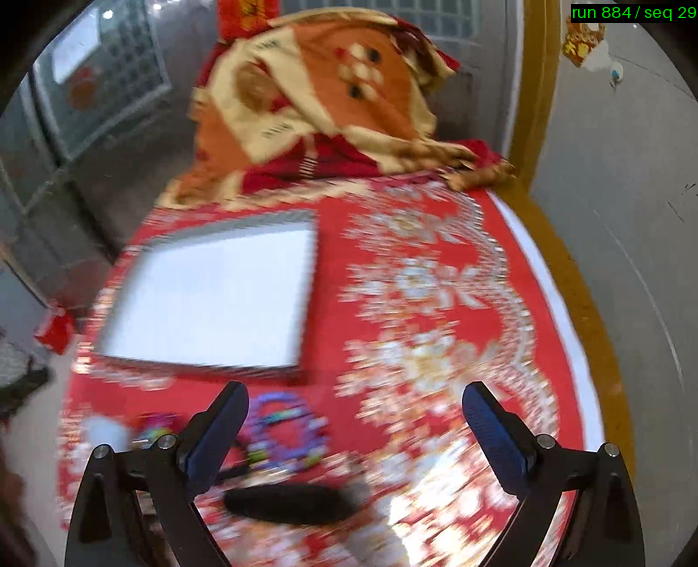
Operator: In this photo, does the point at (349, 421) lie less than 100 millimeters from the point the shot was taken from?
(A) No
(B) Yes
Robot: A
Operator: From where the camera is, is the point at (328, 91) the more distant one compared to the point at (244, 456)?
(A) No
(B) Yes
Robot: B
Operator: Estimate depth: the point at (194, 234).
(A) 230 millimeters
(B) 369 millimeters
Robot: B
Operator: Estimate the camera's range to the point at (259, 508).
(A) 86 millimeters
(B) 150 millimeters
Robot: B
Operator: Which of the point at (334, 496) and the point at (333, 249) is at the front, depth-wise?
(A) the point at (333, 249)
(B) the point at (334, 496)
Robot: B
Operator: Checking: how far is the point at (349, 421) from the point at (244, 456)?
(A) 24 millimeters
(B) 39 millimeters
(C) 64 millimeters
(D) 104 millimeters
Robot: D
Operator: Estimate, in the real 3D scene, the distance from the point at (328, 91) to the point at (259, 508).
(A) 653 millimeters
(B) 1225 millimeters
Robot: A
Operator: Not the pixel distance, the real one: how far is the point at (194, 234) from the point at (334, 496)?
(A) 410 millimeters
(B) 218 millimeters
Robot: A
